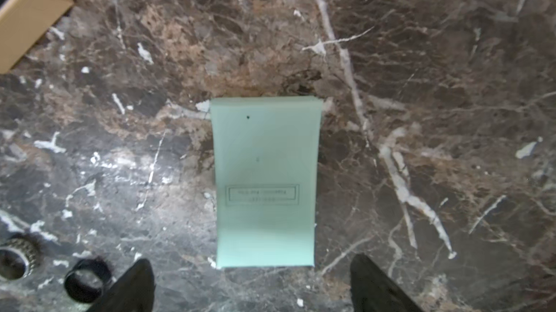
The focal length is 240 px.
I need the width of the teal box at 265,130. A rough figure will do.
Roughly 5 cm.
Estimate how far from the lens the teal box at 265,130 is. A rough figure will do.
Roughly 11 cm.
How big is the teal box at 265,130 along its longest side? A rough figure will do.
Roughly 8 cm.
